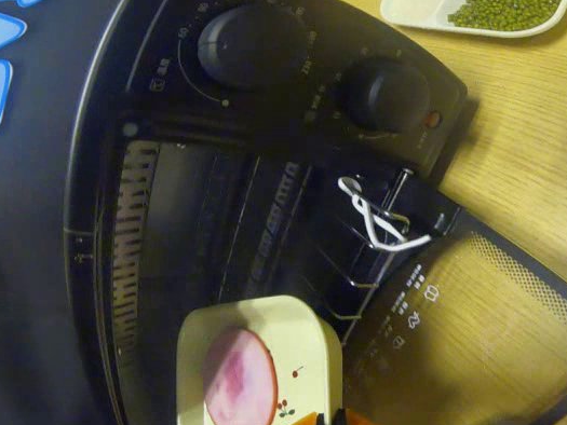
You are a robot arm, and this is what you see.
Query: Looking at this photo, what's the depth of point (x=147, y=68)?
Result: around 3.8 inches
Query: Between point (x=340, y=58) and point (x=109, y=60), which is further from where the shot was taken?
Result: point (x=340, y=58)
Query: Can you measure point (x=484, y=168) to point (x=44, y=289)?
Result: around 21.7 inches
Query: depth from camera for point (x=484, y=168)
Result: around 6.5 inches
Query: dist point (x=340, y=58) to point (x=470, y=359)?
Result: around 6.4 inches
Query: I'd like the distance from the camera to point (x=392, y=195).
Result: around 6.3 inches
